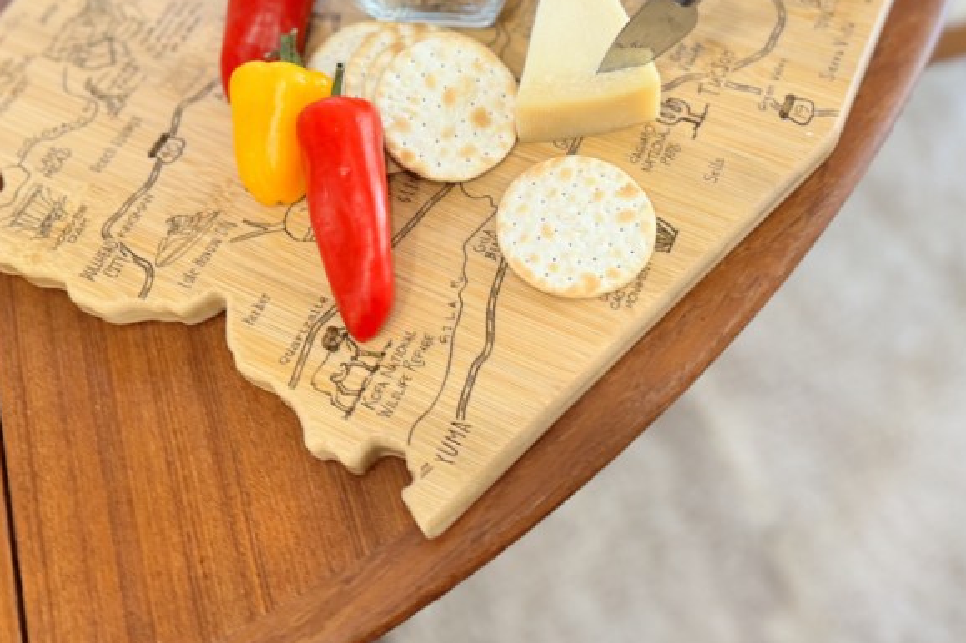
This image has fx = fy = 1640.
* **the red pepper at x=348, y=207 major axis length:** 11.1 cm.
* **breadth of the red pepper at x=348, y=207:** 3.3 cm.
